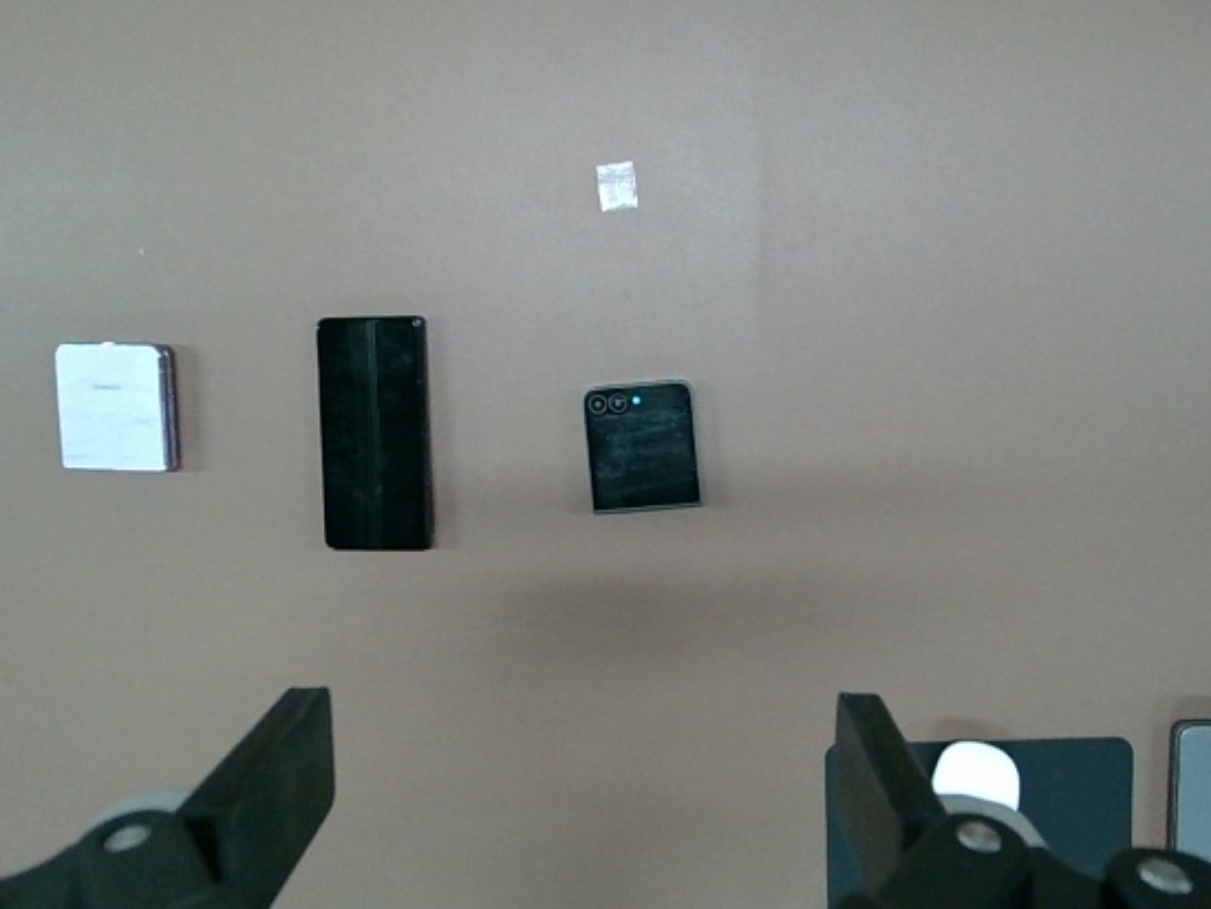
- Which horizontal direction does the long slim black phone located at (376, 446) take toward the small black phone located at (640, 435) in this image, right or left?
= right
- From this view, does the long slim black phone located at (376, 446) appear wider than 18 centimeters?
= No.
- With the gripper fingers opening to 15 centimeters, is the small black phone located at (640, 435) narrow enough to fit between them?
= Yes.
